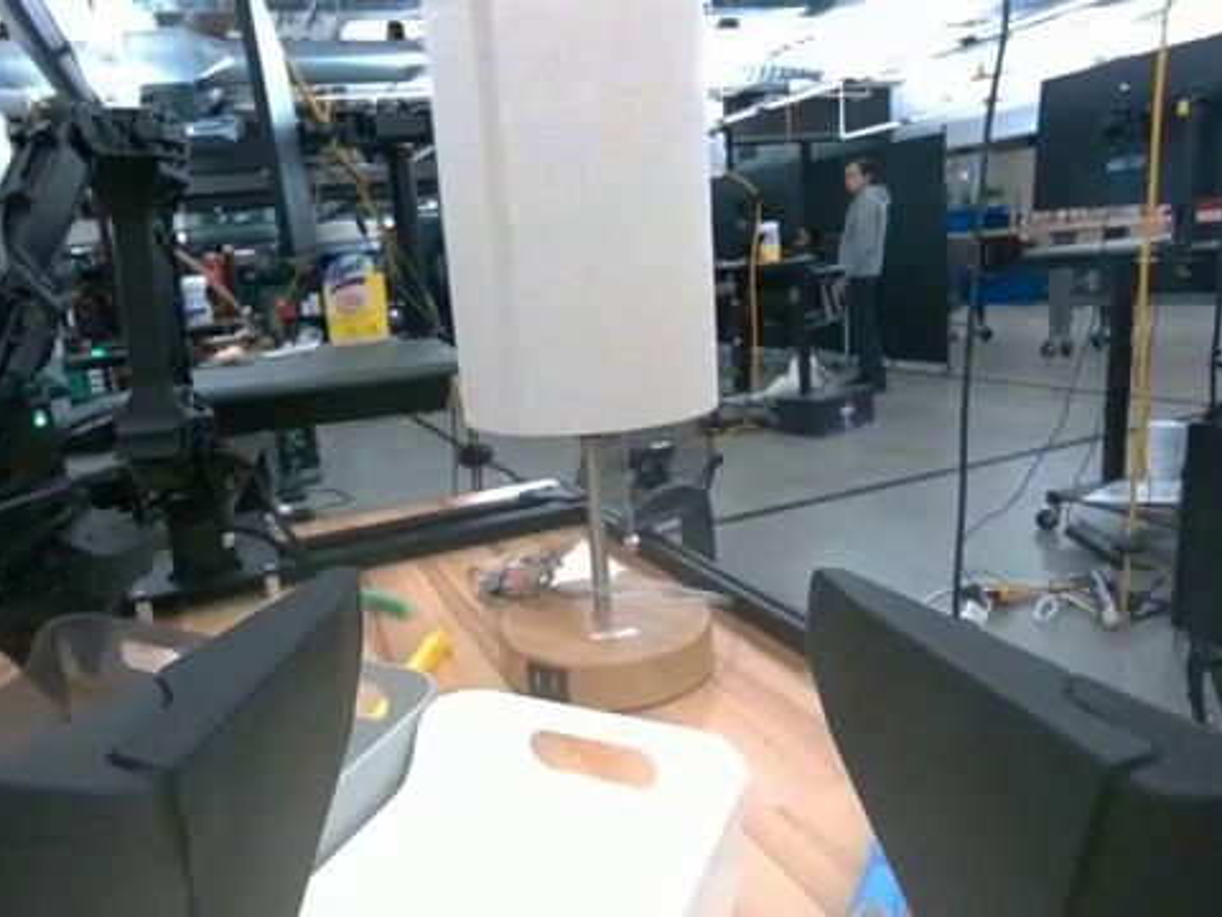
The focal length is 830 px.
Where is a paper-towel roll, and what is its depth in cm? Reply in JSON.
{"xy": [566, 75], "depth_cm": 38.7}
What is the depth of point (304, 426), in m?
1.048
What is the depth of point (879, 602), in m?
0.093
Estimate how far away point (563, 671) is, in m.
0.491
